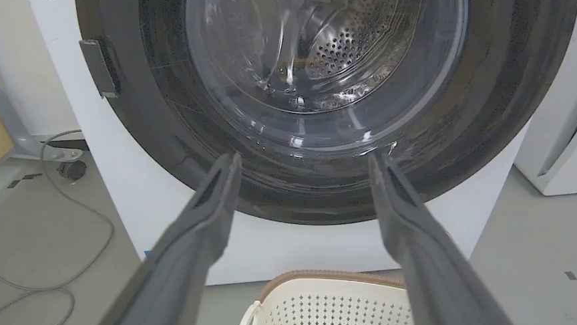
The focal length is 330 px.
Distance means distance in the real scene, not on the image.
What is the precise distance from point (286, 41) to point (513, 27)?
0.254m

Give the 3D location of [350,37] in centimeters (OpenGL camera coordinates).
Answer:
(7.9, 16.2, -41.0)

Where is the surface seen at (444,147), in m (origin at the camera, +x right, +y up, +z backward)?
(0.197, 0.018, -0.399)

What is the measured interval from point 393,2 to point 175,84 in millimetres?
279

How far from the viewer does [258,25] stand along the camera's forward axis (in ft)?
1.265

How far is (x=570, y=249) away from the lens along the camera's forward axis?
0.668 m

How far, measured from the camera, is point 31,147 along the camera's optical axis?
0.979 metres

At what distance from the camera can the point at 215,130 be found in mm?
416

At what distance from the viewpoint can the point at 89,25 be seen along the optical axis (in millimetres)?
319

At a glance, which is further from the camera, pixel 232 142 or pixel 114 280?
pixel 114 280

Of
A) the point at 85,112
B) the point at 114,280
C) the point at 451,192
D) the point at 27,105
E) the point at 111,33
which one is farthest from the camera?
the point at 27,105

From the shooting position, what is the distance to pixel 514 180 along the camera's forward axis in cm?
84.8

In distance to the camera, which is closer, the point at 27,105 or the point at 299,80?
the point at 299,80

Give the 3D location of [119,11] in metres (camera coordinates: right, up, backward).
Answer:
(-0.165, 0.146, -0.315)

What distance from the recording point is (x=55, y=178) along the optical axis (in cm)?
97.3

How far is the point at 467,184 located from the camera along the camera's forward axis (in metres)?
0.505

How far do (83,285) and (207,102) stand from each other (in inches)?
21.26

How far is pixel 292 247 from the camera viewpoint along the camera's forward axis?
57.8 cm

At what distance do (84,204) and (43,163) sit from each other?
0.250m

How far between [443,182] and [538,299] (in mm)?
404

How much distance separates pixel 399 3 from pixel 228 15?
0.207 m

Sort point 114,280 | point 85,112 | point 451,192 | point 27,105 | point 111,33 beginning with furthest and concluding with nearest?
point 27,105 > point 114,280 > point 451,192 > point 85,112 > point 111,33

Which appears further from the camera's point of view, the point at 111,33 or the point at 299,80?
the point at 299,80
